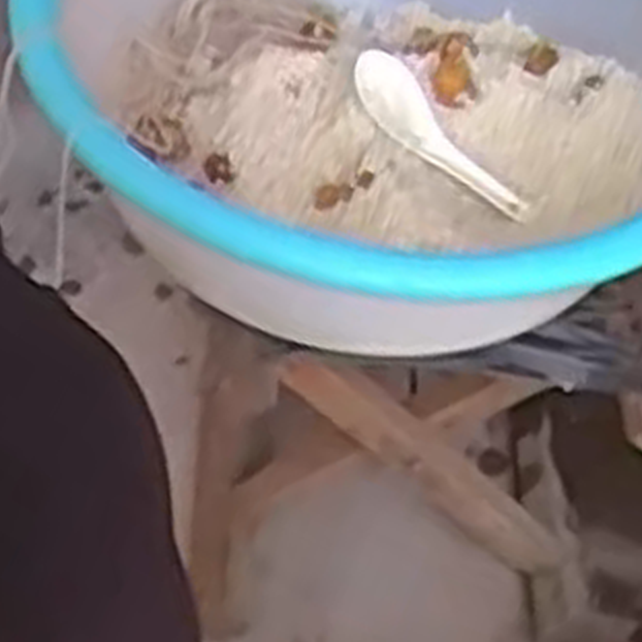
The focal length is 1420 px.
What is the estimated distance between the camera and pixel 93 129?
60.8cm

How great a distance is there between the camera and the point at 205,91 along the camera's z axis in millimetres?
779

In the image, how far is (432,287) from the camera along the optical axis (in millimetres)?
566

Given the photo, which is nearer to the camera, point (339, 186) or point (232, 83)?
point (339, 186)

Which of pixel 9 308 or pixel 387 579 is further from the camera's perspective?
pixel 387 579

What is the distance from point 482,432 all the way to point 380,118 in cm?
29.5

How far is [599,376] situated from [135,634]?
13.79 inches

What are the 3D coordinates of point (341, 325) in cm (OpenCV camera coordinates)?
(0.9, 0.2, 64.2)

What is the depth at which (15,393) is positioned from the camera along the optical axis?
1.241 ft

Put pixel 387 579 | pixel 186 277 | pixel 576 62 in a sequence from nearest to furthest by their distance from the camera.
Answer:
1. pixel 186 277
2. pixel 576 62
3. pixel 387 579

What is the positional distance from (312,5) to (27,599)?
49.8cm

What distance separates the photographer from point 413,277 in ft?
1.85

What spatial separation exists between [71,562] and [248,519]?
19.46 inches

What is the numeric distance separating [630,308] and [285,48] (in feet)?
0.78

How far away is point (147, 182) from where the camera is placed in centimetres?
59.0

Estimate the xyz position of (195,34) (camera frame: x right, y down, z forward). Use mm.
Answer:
(-72, -164, 805)

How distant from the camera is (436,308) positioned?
588 millimetres

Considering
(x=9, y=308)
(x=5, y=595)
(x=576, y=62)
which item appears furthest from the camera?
(x=576, y=62)

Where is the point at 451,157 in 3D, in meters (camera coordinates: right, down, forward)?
(0.069, -0.086, 0.748)

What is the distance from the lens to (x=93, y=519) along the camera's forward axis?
0.39m

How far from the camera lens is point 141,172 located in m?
0.59

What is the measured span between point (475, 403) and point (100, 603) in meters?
0.39

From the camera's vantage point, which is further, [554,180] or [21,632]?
[554,180]
